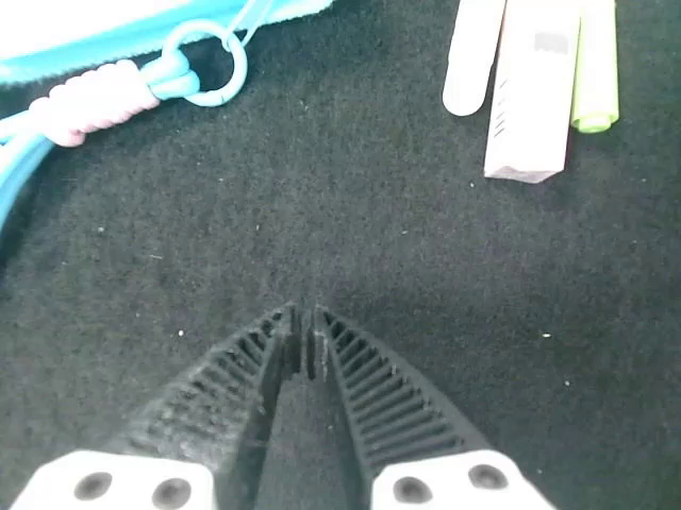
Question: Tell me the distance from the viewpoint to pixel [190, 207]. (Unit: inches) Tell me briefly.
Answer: 5.6 inches.

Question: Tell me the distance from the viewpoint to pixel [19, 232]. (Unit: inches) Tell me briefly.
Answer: 5.7 inches.

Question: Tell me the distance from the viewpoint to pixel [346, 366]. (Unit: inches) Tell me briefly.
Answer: 4.1 inches.

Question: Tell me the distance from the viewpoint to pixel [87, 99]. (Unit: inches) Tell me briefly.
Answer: 5.4 inches.

